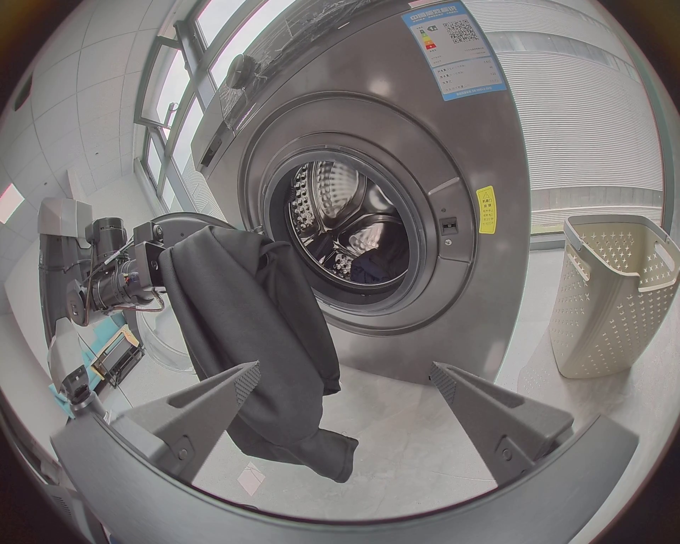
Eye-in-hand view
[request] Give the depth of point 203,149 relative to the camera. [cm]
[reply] about 31.0 cm
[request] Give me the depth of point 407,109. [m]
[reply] about 0.149 m
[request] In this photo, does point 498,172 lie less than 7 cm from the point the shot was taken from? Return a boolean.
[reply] false
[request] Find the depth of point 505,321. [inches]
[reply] about 8.9 in
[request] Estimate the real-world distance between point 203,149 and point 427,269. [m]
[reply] about 0.520 m
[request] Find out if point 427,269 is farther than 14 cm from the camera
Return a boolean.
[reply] true
